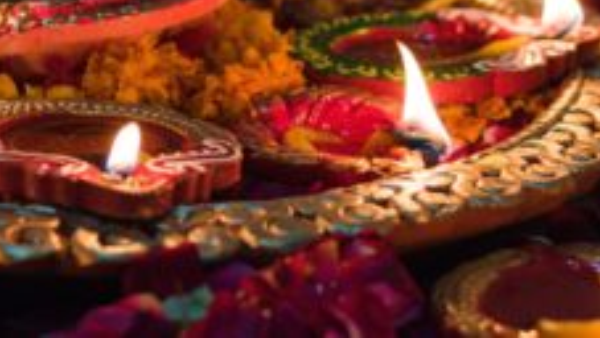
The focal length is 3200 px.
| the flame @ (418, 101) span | 3.1 cm. |
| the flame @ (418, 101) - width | 1.0 cm. |
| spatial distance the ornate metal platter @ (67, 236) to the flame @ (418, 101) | 12.7 cm. |
